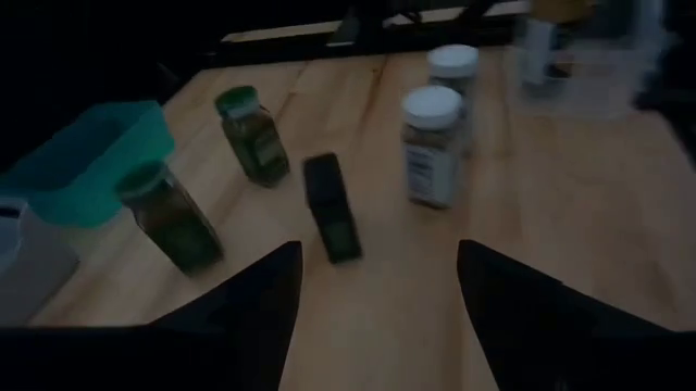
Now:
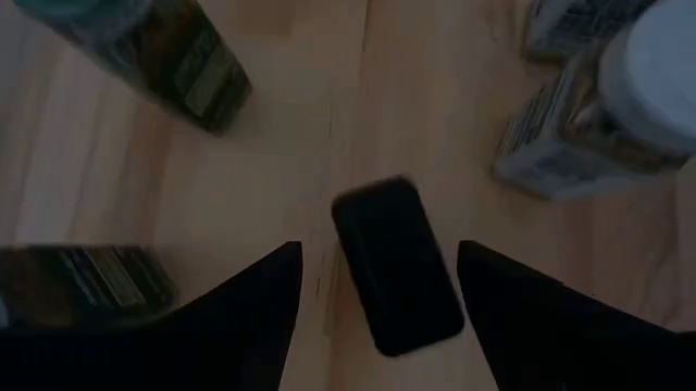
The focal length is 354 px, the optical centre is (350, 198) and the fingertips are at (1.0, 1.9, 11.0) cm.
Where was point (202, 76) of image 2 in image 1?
[268, 148]
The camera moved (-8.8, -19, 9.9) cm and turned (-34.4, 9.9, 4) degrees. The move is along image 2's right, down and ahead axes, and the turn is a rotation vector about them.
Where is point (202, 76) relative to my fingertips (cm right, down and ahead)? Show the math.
In image 1: (268, 148)
Lens distortion: small
Without the rotation = (268, 148) rotated by (34.4, -9.9, -4) degrees = (141, -129)
Disparity in y = -129 − 76 = -205 px
Pixels from centre = -129 − 198 = -327 px
Depth = (focal length × move down − pixels from centre × move ahead) / disparity = (354 × (-19) − (-327) × 9.9) / (-205) = (-6726 − (-3237.3)) / (-205) = -3488.7 / (-205) = 17.0 cm
Right of the camera = (x − centre x) × depth / focal length = (202 − 350) × 17.0 / 354 = -7.1 cm
Down from the camera = (y − centre y) × depth / focal length = (76 − 198) × 17.0 / 354 = -5.9 cm
Offset = (right, down, depth) − fingertips = (-7.1, -5.9, 17.0) − (1.0, 1.9, 11.0) = (-8.1, -7.8, 6.0) cm
If I closed now, would that point be between the fingertips? no
